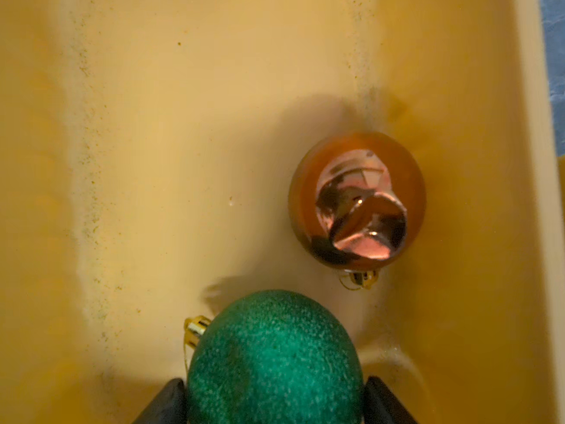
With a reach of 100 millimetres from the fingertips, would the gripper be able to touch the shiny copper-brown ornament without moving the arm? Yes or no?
yes
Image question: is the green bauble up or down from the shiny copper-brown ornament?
down
